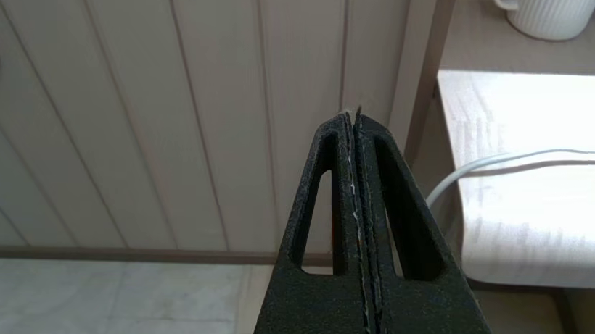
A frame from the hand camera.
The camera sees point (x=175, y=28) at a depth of 76.0 cm.
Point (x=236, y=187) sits 106.8 cm from the camera.
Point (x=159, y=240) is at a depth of 125.3 cm.
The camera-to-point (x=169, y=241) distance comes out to 125.7 cm.
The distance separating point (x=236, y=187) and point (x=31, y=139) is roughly 42.0 cm.
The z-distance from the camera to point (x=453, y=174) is 43.5 cm.
